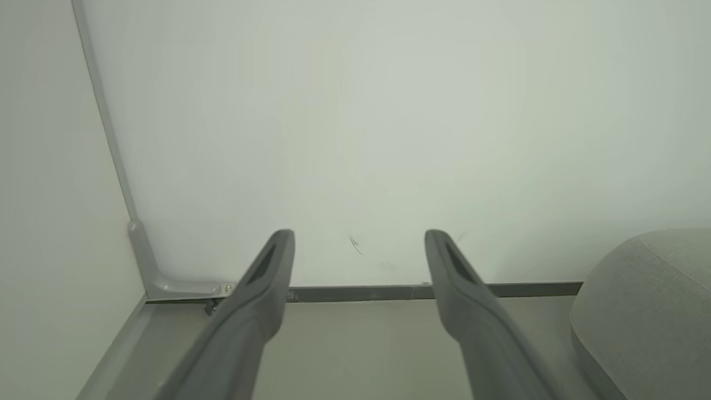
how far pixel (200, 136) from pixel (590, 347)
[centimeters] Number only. 88.3
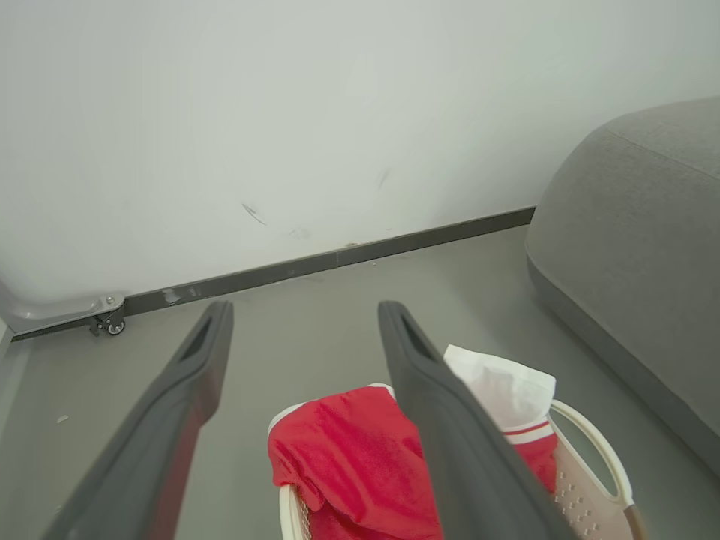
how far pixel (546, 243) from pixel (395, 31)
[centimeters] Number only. 41.7
